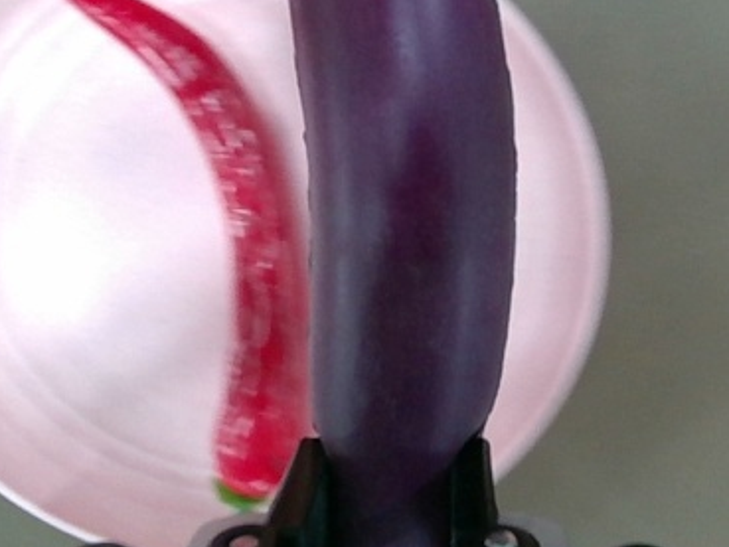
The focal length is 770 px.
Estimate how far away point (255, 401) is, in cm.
21.6
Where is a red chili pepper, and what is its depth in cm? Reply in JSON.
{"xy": [263, 417], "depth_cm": 21.6}
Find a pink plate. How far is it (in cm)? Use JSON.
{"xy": [44, 249], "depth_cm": 21.9}
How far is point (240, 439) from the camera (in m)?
0.218
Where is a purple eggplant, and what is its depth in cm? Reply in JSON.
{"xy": [404, 81], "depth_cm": 12.5}
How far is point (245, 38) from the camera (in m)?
0.210
